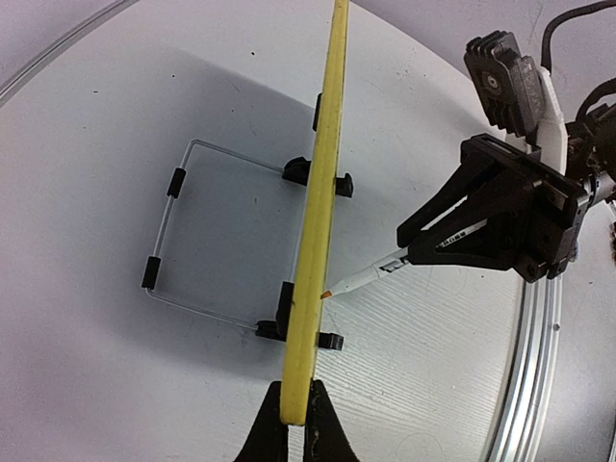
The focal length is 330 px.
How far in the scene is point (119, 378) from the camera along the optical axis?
0.218m

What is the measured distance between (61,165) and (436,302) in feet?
1.381

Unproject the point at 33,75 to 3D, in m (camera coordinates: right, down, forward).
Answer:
(-0.338, -0.190, 0.290)

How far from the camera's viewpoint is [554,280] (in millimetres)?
407

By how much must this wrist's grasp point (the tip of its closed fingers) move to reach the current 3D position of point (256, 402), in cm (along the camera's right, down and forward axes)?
(-3.6, 9.6, 15.0)

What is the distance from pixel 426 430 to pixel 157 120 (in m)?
0.429

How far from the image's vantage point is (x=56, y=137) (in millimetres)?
273

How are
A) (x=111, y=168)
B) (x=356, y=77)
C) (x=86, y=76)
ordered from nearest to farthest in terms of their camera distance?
(x=111, y=168) < (x=86, y=76) < (x=356, y=77)

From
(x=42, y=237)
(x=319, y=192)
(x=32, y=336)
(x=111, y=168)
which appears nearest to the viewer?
(x=319, y=192)

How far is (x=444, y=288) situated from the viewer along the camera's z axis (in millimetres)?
343

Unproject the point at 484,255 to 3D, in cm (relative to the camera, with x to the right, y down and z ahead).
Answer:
(11.6, 1.9, 18.2)

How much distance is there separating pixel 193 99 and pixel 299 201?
16.8cm

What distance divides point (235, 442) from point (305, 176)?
0.256 metres

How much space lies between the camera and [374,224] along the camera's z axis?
34.5cm

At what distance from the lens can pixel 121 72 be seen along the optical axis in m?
0.325

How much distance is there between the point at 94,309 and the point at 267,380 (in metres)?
0.158

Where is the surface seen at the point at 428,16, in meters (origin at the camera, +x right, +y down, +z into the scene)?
(0.259, -0.418, 0.532)

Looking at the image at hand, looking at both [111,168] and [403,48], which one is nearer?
[111,168]

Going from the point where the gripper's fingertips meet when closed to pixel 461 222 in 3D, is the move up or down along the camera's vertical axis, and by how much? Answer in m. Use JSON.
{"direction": "up", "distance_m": 0.053}

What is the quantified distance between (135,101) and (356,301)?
0.318 metres

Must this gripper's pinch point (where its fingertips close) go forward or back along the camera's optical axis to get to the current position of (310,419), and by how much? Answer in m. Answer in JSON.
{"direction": "back", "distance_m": 0.024}

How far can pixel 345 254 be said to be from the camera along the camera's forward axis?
0.320 meters

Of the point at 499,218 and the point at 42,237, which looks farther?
the point at 42,237

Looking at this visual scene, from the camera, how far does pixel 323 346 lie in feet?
0.842

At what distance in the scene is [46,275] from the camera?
0.226 m

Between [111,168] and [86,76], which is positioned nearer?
[111,168]

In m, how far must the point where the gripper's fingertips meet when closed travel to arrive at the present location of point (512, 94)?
0.162
